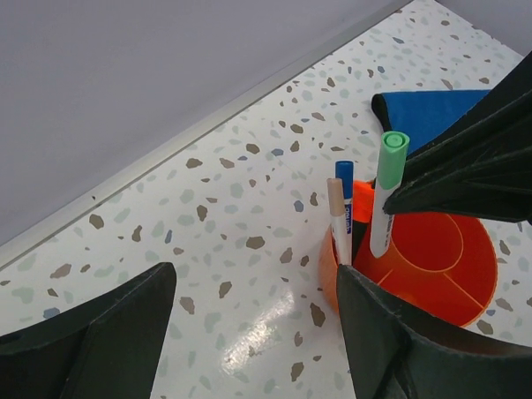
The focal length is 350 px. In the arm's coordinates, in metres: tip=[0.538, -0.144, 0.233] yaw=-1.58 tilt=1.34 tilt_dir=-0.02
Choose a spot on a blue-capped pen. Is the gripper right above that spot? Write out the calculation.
Blue-capped pen: pixel (343, 167)
Where the gripper would land: (246, 344)
Gap right in the image: about 0.073 m
Gap up in the image: about 0.123 m
Image right, in the arm's axes = (cos(yaw), sin(yaw)) = (cos(-1.58), sin(-1.58)) = (-0.009, -1.000)
Image up, in the arm's axes = (-sin(yaw), cos(yaw)) = (1.000, -0.009)
Move = gap right * image right + gap up * image up = 0.073 * (-0.009, -1.000) + 0.123 * (1.000, -0.009) = (0.122, -0.074) m
Goal = tip + move = (0.538, -0.144) + (0.122, -0.074) = (0.660, -0.218) m
Distance to move = sqrt(0.122^2 + (-0.074)^2) = 0.143 m
Lined up (within 0.02 m)? 0.143 >= 0.02, so no
